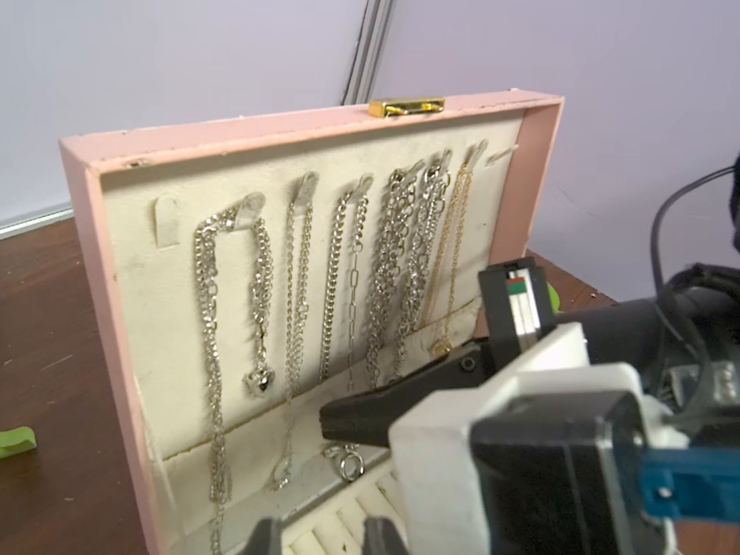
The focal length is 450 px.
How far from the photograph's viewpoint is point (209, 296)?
0.16 meters

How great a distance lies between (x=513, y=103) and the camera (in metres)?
0.22

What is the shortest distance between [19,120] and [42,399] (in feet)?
0.84

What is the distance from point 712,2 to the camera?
0.48 metres

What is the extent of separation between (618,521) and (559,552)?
0.01m

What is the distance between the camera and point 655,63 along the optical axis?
0.53 metres

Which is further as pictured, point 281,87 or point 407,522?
point 281,87

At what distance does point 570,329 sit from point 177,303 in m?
0.13

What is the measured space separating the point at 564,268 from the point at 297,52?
1.522ft

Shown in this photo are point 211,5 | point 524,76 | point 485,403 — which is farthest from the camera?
point 524,76

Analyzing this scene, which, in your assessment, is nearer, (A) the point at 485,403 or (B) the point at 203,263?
(A) the point at 485,403

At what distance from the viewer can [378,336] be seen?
24.5cm

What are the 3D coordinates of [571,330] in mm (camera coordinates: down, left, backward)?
(15, -60, -148)

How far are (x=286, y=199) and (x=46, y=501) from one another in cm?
24.0

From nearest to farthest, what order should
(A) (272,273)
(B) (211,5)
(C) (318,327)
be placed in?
(A) (272,273)
(C) (318,327)
(B) (211,5)

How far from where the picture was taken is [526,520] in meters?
0.10

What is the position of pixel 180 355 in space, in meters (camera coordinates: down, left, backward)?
(0.027, 0.070, -0.160)

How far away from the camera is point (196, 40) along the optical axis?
1.596 ft

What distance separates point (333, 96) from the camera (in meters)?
0.73

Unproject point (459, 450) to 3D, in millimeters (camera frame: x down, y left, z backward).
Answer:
(35, -19, -103)

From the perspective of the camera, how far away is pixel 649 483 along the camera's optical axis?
9.5cm

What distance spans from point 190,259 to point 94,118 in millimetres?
402
